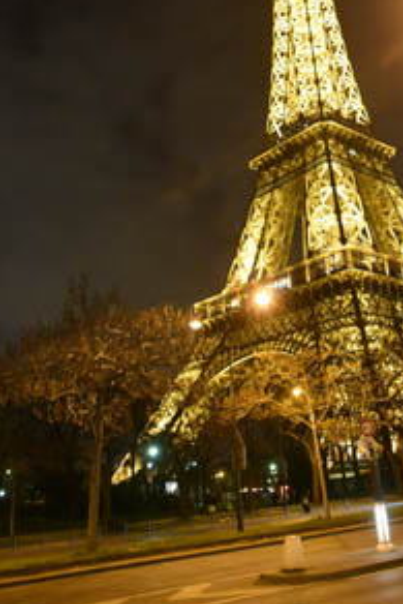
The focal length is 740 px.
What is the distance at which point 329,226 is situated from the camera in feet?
159

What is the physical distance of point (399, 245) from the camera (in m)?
53.4

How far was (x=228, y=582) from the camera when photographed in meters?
16.6

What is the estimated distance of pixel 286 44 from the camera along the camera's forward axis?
2332 inches

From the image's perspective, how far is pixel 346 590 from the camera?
14079 mm

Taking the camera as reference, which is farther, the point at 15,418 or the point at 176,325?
the point at 15,418

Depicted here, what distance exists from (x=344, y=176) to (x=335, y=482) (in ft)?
88.4

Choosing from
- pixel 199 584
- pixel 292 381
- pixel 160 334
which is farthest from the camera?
pixel 292 381

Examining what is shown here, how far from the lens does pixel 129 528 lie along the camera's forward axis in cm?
4528

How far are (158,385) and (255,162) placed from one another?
114 feet

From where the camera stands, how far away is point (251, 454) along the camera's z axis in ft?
180

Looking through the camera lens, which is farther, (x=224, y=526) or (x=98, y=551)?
(x=224, y=526)

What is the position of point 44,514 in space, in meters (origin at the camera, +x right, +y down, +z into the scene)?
(-10.54, 14.07, 53.56)

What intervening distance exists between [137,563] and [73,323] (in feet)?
27.9

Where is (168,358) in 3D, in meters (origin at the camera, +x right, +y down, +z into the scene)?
(-1.11, 1.88, 26.78)

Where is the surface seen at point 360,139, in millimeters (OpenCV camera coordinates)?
(12254, -12514, 54589)

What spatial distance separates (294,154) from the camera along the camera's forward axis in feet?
181

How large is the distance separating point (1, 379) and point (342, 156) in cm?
3341

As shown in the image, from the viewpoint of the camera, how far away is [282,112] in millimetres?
57223

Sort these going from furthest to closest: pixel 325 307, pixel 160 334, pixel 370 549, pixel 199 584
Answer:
pixel 325 307, pixel 160 334, pixel 370 549, pixel 199 584

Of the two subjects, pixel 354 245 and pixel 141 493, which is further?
pixel 141 493

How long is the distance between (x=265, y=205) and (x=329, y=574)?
42.7m

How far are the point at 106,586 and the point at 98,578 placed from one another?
235 centimetres
